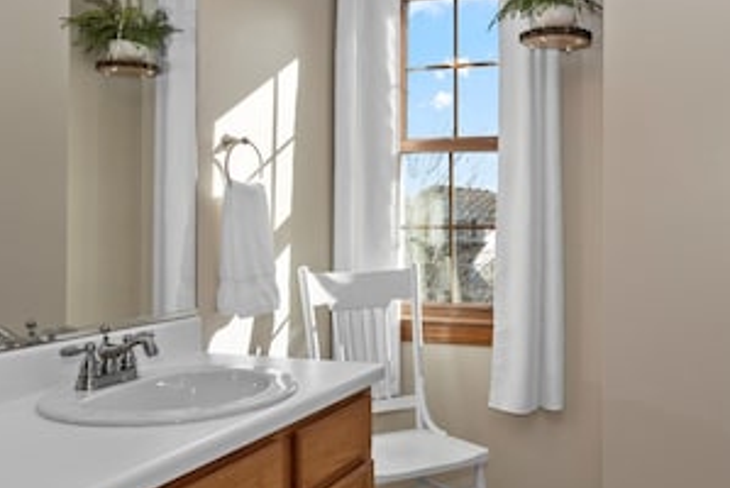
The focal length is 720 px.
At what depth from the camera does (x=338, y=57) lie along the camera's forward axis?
277 cm

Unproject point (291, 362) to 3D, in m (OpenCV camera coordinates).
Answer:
(-0.17, 0.29, 1.87)

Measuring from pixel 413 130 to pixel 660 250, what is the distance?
1.12m

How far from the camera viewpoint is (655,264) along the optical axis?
2.09 m

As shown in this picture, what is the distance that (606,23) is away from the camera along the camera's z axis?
2.14 metres

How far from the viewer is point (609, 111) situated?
7.04ft

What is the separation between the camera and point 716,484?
6.63 feet

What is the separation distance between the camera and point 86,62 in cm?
177

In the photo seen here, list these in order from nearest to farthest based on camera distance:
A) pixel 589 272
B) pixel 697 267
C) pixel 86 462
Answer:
pixel 86 462, pixel 697 267, pixel 589 272

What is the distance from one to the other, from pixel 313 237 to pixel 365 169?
0.32 meters

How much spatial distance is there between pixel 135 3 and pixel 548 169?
1357mm

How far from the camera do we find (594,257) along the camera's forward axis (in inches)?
96.9

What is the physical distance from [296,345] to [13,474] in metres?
1.54

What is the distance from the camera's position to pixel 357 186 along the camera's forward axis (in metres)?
2.74

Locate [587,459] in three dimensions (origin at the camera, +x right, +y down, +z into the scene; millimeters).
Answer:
(795, 766, 2487)

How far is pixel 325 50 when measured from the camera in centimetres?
278

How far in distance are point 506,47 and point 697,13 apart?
27.0 inches

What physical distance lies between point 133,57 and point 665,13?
1.50 metres

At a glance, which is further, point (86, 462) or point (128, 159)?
point (128, 159)

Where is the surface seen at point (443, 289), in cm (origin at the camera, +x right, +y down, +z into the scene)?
(32, 17, 280)

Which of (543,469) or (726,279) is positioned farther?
(543,469)

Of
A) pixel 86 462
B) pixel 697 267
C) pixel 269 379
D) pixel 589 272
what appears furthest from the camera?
pixel 589 272

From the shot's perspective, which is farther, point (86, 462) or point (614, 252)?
point (614, 252)
